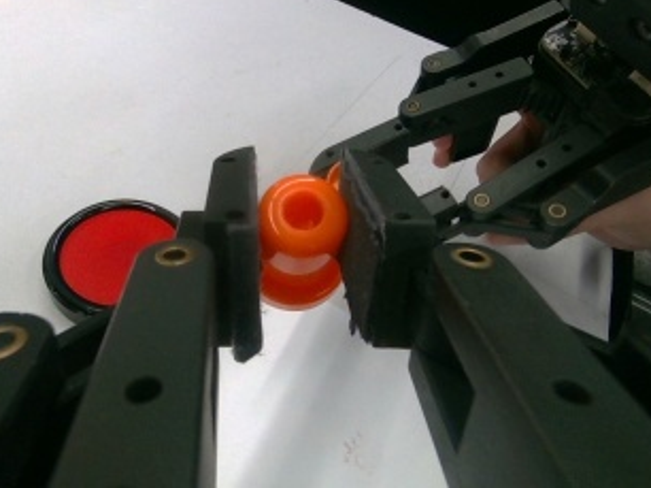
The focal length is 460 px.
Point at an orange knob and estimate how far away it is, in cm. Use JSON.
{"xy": [301, 205], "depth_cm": 10.3}
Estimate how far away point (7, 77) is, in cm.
29.4
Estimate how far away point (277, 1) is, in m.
0.446
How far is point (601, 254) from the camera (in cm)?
29.1
